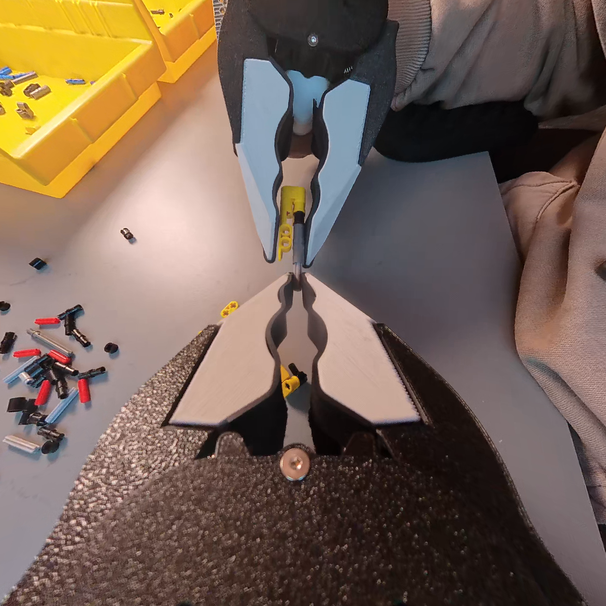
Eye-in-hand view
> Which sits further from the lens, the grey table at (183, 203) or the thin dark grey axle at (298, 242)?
the grey table
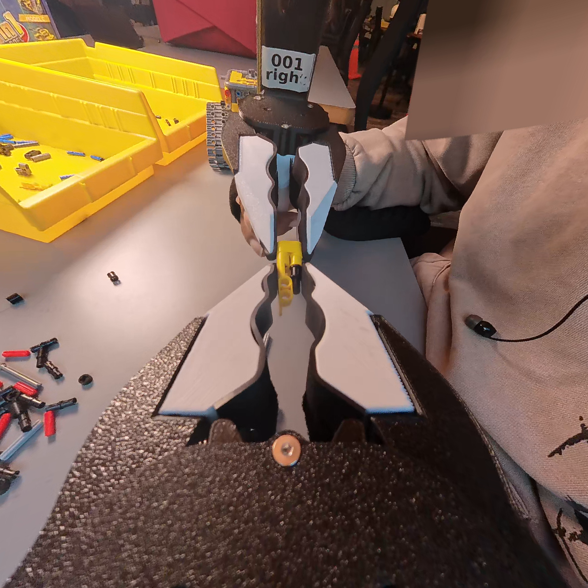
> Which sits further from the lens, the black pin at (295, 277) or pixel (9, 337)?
pixel (9, 337)
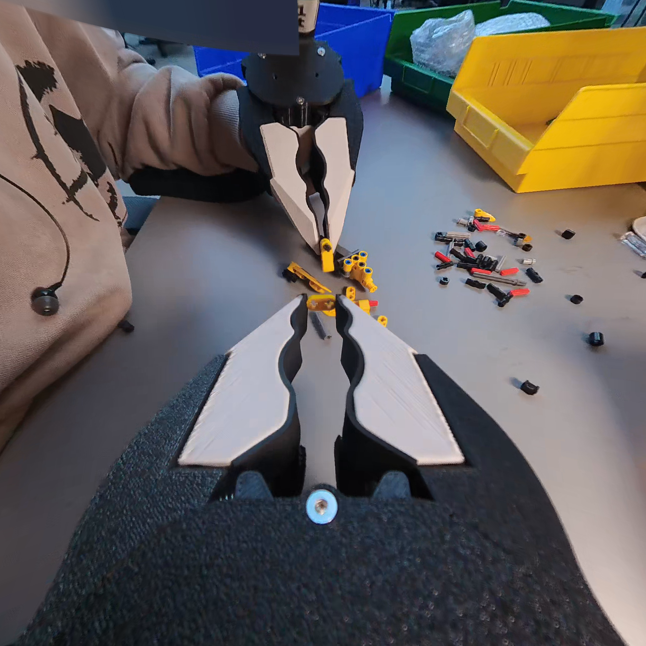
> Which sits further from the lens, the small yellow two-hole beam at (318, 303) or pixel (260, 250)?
pixel (260, 250)
